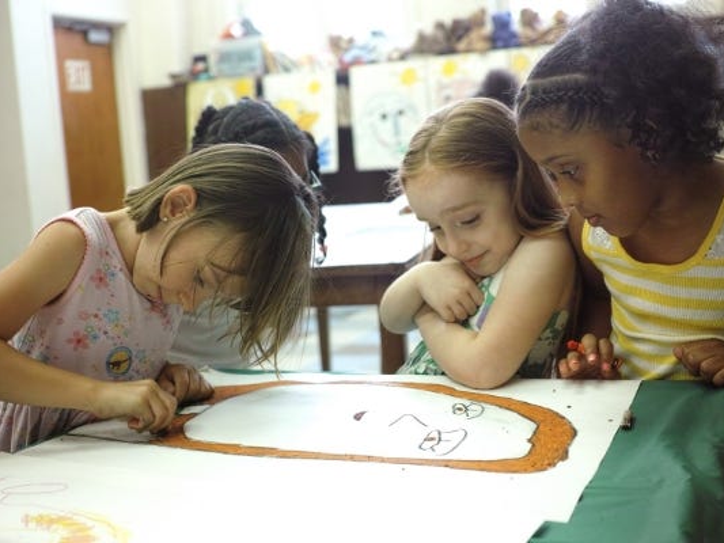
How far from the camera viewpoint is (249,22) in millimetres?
5144

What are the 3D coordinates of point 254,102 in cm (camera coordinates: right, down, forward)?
(-23, -36, 183)

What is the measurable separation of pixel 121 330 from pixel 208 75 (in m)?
4.20

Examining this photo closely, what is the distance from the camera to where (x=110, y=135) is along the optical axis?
17.2 ft

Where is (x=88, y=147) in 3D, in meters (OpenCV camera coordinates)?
(-1.59, -0.72, 5.06)

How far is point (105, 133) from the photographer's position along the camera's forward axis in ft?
17.1

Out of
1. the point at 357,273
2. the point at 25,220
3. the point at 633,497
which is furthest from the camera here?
the point at 25,220

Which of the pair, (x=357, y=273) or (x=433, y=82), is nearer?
(x=357, y=273)

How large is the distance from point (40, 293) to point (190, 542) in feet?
1.56

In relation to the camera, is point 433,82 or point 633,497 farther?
point 433,82

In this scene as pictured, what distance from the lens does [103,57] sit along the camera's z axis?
17.1ft

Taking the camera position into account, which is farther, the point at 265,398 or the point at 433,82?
the point at 433,82

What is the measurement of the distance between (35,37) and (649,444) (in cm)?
436

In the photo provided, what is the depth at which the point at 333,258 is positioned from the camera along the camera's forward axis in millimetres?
2096

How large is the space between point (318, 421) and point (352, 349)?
309 cm

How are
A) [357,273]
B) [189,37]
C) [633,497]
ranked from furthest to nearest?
1. [189,37]
2. [357,273]
3. [633,497]

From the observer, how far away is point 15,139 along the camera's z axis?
441 cm

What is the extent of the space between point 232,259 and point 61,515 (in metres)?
0.39

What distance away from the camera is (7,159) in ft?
14.6

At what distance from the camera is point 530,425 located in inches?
37.5

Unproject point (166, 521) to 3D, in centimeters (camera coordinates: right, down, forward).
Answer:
(-16, 21, 73)

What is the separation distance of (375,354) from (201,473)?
3.08 metres

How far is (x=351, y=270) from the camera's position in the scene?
77.0 inches
